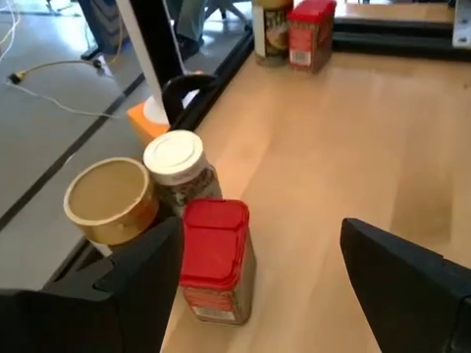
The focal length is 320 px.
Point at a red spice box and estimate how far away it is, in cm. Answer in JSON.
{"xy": [309, 19], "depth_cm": 40.4}
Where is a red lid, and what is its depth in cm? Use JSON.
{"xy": [216, 219], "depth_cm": 21.8}
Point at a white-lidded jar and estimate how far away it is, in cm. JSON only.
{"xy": [177, 163], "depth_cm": 22.1}
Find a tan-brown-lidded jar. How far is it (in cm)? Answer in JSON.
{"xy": [111, 202], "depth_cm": 20.7}
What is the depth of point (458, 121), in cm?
35.3
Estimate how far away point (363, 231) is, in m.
0.093
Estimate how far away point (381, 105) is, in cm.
38.8
